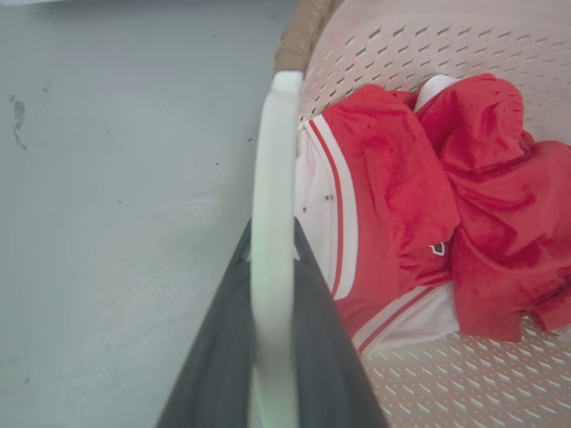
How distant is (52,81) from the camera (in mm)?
197

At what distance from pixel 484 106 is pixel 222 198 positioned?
19.5 centimetres

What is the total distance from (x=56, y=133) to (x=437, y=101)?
0.27m

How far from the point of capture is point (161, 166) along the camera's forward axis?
211 mm

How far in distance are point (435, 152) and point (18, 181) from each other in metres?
0.30

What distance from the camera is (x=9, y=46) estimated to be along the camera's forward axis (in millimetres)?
196

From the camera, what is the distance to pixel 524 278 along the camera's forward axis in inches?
8.43

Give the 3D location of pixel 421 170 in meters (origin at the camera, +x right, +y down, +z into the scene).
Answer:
(0.098, -0.031, 0.211)

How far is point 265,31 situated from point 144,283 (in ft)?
0.71

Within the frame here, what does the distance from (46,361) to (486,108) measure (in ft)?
1.22

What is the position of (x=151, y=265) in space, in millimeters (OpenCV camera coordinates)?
(-103, 40, 222)

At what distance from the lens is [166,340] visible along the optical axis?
0.739 feet

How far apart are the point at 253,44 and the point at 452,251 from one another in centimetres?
22.5

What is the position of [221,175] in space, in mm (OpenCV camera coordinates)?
(-48, -29, 215)

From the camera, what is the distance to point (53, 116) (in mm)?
196

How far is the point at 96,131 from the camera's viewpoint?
0.658ft

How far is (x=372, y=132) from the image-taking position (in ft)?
0.70

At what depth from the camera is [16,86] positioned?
194mm
